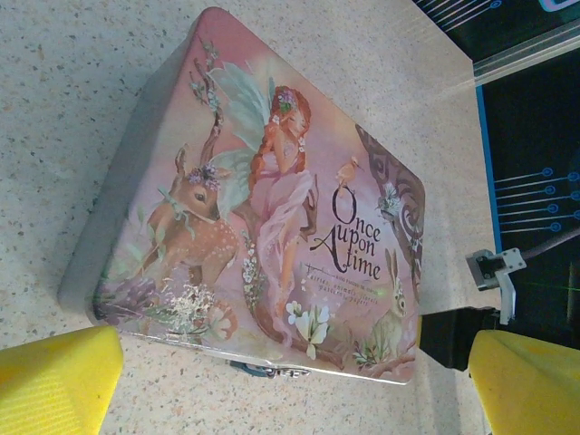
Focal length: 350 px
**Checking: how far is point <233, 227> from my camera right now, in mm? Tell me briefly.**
The z-distance from the camera to point <233, 227> is 181 mm.

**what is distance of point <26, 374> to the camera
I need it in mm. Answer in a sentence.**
The estimated depth of point <26, 374> from the camera is 66 mm.

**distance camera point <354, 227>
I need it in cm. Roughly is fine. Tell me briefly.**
From the lens, point <354, 227> is about 25 cm away.

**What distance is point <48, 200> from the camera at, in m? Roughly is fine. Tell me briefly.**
Point <48, 200> has a depth from the camera of 0.20 m.

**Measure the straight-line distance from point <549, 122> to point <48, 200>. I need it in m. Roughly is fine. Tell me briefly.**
distance from point <549, 122> to point <48, 200> is roughly 0.85 m

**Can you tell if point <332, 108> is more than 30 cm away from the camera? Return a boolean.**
False

